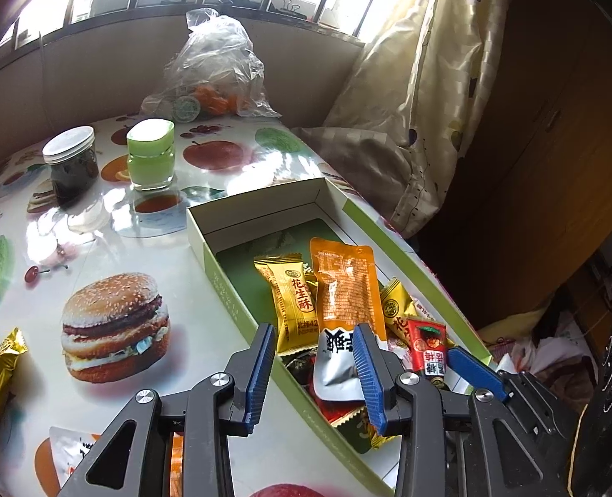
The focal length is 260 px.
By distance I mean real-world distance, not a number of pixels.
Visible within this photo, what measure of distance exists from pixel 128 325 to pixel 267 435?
0.119 meters

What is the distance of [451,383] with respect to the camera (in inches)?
6.90

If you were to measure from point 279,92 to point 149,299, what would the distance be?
0.567 metres

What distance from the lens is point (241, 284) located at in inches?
7.53

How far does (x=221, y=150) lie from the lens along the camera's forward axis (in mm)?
321

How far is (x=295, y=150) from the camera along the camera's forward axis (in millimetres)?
364

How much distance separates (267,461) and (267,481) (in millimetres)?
14

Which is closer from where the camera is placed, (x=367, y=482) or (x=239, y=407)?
(x=239, y=407)

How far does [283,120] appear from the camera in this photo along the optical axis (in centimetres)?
60.2

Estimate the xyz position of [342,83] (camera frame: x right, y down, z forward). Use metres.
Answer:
(0.097, -0.461, 0.600)

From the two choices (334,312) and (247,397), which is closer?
(247,397)

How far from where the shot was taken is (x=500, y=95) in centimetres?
46.5

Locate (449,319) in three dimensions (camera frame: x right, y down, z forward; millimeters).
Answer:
(126, 61, 194)

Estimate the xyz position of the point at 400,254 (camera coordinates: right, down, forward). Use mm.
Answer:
(85, 5, 221)

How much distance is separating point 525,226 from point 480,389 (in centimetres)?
83.9

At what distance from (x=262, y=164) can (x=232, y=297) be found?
21.7 cm

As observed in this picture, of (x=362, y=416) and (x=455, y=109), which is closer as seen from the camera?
(x=362, y=416)

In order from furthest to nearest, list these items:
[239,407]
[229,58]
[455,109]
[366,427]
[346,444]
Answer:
1. [455,109]
2. [229,58]
3. [366,427]
4. [346,444]
5. [239,407]

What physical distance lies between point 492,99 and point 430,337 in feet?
2.398

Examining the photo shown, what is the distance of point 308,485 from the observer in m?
0.107

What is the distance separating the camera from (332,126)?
0.627m

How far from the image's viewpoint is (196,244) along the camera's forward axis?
183mm

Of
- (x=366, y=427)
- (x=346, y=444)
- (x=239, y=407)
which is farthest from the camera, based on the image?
(x=366, y=427)
